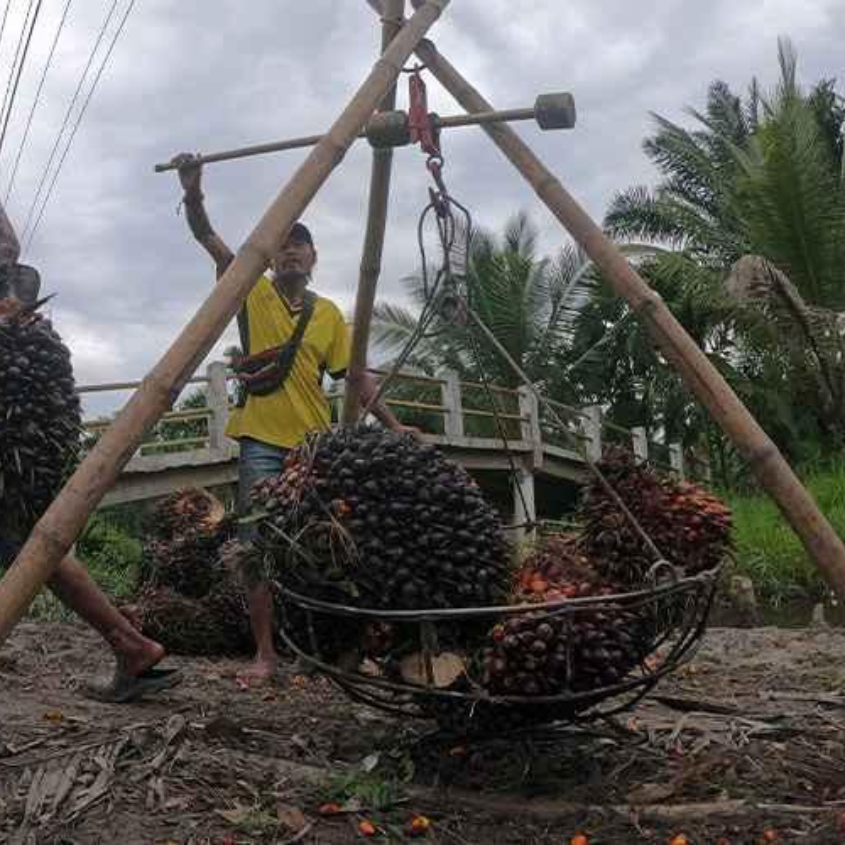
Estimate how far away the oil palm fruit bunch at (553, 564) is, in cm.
232.6
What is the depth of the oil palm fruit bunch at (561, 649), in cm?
215.2
